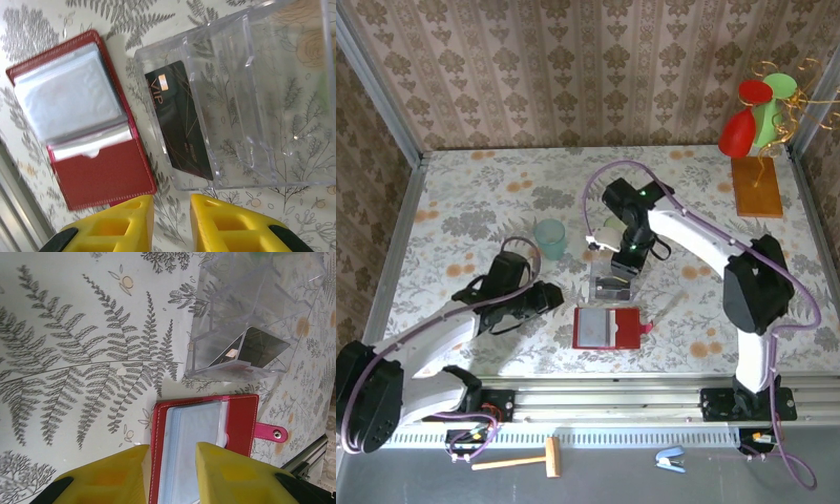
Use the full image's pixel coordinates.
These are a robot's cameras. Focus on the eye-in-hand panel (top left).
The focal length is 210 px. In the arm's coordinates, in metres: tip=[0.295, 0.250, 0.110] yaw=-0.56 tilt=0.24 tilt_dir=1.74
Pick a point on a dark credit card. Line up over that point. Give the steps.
Dark credit card: pixel (178, 123)
Going straight down, the gripper lands at: (184, 149)
Error right in the image ≈ -0.005 m
Error up in the image ≈ 0.021 m
Image right, in the arm's axes = (cos(yaw), sin(yaw)) = (cos(-0.56), sin(-0.56)) = (0.847, -0.531)
Image up, in the arm's axes = (-sin(yaw), cos(yaw)) = (0.531, 0.847)
Move = error right · image right + error up · image up = -0.005 · (0.847, -0.531) + 0.021 · (0.531, 0.847) = (0.007, 0.020) m
Goal = tip + move = (0.295, 0.250) + (0.007, 0.020) = (0.302, 0.270) m
Length of the move = √(0.007² + 0.020²) = 0.021 m
Lined up to begin with (within 0.02 m)? 0.021 ≥ 0.02, so no
